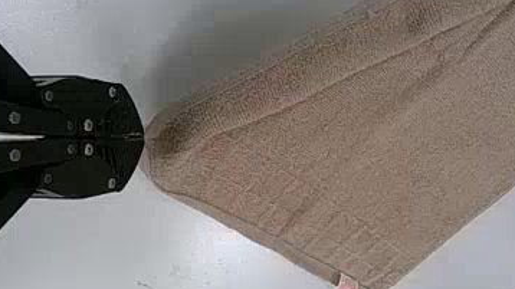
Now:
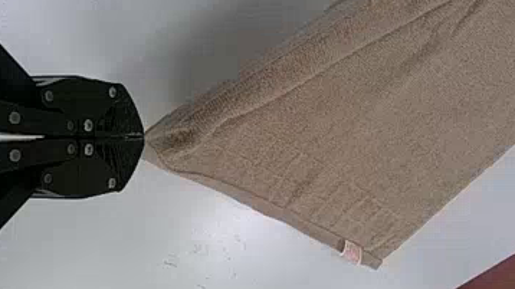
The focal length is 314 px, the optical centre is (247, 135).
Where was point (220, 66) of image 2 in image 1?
[214, 77]
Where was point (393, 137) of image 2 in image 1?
[396, 164]
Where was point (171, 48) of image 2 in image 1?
[162, 54]
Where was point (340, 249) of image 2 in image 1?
[334, 282]
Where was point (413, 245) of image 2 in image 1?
[412, 281]
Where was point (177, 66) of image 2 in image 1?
[167, 74]
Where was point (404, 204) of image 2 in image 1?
[405, 237]
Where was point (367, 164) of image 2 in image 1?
[367, 192]
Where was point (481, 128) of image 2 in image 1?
[491, 161]
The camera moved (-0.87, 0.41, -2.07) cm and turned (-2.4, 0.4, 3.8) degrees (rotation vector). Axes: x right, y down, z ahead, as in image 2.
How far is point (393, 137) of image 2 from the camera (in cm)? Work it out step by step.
In image 1: (396, 164)
Lens distortion: small
Without the rotation = (396, 164) rotated by (2.4, -0.4, -3.8) degrees = (394, 141)
Shift in y = 141 - 137 = 4 px, too small to triangulate
Depth by eye ~ 30.6 cm
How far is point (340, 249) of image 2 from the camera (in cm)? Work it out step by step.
In image 1: (334, 282)
Lens distortion: small
Without the rotation = (334, 282) rotated by (2.4, -0.4, -3.8) degrees = (339, 260)
Shift in y = 260 - 249 = 11 px
Pixels from centre = 260 - 135 = 125 px
Depth = (focal length * move down - pixels from centre * move ahead) / shift = (314 * 0.41 - 125 * (-2.07)) / 11 = (128.74 - (-258.75)) / 11 = 387.49 / 11 = 35.2 cm
